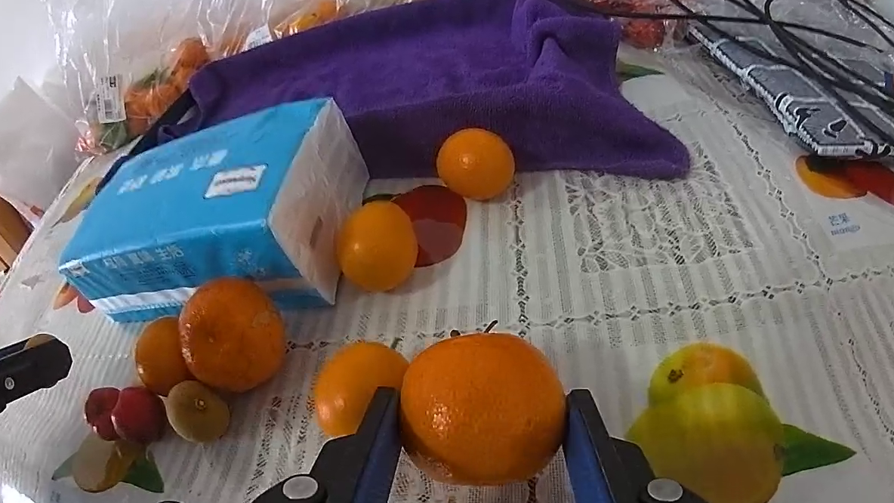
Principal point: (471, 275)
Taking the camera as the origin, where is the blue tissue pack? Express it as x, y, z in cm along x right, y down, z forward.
[-8.2, -3.1, 15.2]
